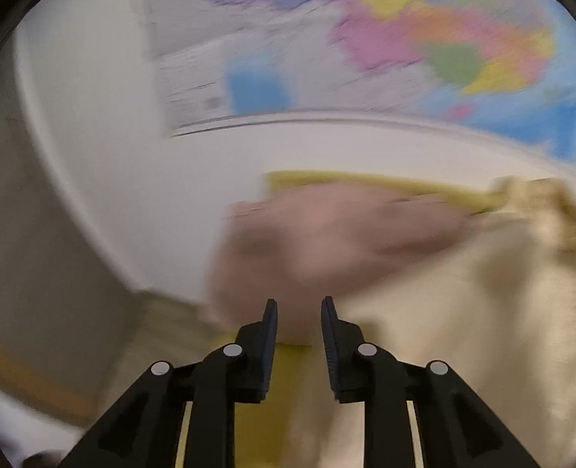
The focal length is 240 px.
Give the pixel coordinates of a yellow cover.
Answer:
(274, 406)

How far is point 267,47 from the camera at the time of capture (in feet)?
0.83

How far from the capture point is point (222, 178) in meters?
0.44

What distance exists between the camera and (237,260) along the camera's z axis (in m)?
0.31

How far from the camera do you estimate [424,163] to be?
32.2 centimetres

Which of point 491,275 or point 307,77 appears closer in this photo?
point 491,275

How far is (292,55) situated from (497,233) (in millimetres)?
334

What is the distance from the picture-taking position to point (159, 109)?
1.174 ft

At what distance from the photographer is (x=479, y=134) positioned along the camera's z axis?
0.25 metres

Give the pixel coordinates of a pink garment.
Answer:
(316, 242)

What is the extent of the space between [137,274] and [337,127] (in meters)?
1.02

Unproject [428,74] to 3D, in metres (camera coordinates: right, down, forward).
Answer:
(0.183, -0.215, 0.224)

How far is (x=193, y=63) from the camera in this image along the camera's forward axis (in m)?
0.29

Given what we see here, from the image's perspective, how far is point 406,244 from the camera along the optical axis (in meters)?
0.23

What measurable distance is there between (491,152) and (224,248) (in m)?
0.45

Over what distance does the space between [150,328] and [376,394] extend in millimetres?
1208

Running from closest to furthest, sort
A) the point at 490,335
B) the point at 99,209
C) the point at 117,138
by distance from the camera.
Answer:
the point at 490,335, the point at 117,138, the point at 99,209

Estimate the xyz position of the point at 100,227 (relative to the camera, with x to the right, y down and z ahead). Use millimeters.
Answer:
(-746, -34, 735)

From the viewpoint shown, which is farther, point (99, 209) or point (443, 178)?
point (99, 209)
